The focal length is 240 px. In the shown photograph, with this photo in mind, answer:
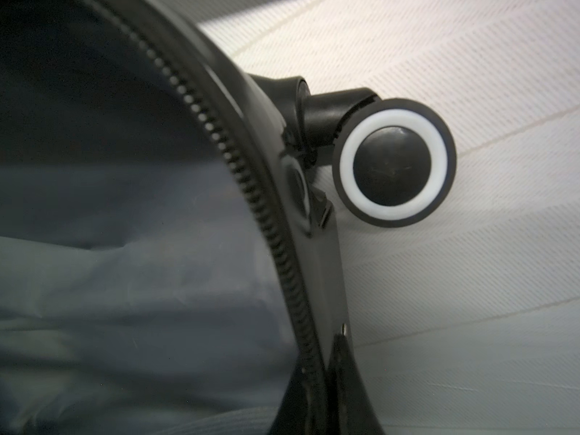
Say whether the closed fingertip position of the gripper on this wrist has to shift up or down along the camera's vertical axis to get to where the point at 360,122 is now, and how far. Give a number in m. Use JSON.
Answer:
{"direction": "up", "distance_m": 0.093}

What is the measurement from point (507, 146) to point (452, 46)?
67mm

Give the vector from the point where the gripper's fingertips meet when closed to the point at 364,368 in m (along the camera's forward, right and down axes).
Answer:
(0.125, 0.059, 0.080)

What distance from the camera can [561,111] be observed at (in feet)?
0.420

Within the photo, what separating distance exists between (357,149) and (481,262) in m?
0.130

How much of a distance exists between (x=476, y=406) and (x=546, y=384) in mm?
54

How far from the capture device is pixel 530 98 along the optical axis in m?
0.131

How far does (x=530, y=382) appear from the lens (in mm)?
172

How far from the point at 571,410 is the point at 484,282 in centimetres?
12.1

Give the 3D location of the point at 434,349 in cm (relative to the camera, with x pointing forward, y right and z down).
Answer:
(19.2, 12.0, 10.3)

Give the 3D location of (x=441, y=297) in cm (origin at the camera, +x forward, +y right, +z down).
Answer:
(17.9, 11.8, 5.8)

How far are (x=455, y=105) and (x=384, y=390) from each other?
0.229m

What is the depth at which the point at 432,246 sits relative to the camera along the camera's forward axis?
0.564ft

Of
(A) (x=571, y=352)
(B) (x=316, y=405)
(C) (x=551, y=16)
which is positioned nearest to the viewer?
(B) (x=316, y=405)

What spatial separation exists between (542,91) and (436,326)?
0.164 meters

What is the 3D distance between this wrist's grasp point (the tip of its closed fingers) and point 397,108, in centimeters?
10.5

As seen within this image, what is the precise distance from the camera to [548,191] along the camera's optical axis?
139 mm

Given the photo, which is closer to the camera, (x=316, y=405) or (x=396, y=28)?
(x=316, y=405)

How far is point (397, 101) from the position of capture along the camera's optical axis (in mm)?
107

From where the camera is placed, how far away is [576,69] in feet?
0.399

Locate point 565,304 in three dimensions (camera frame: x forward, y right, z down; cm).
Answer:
(15.1, 19.1, 5.7)

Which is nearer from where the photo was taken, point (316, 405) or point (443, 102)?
point (316, 405)

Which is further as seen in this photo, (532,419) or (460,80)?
(532,419)

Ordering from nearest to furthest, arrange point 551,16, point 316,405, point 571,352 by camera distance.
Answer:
point 316,405
point 551,16
point 571,352

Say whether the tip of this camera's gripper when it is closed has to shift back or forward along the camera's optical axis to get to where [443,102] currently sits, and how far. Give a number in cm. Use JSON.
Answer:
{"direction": "forward", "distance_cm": 5.2}

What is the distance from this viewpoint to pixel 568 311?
0.496 feet

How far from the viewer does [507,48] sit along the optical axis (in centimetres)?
13.1
